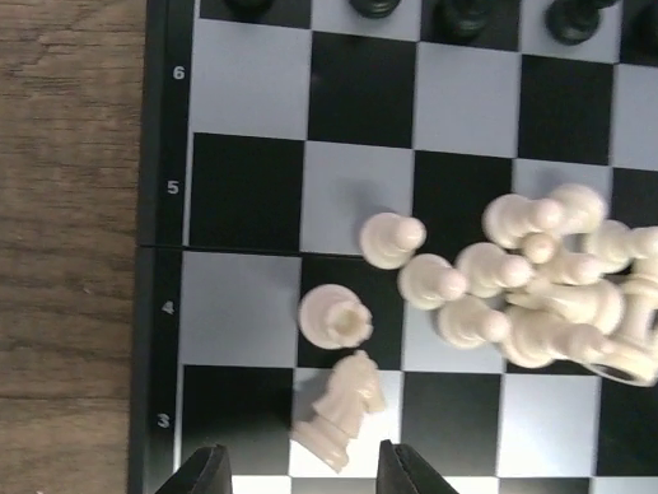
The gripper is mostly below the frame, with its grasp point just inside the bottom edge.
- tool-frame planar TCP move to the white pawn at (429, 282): 1.3 inches right, 0.7 inches up.
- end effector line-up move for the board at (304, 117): 0.0 inches left, 2.3 inches up.
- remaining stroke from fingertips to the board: 3.1 inches.
